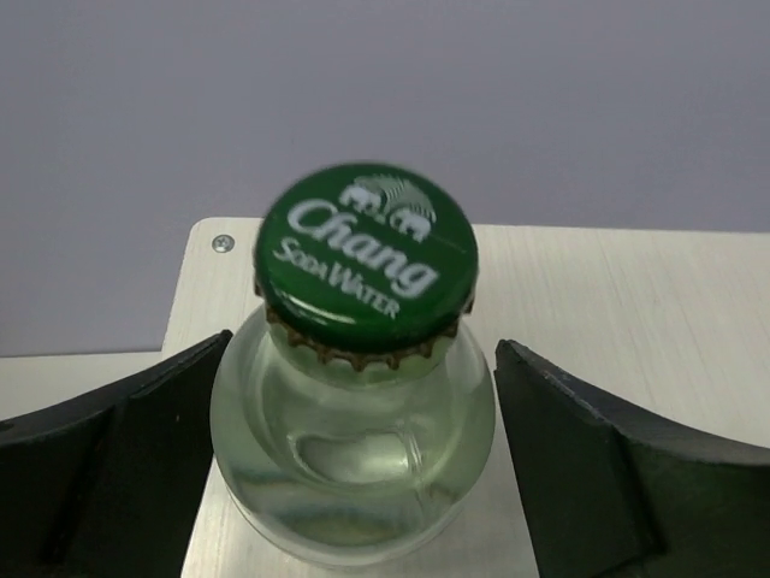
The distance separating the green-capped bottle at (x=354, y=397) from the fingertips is 5.5 centimetres.
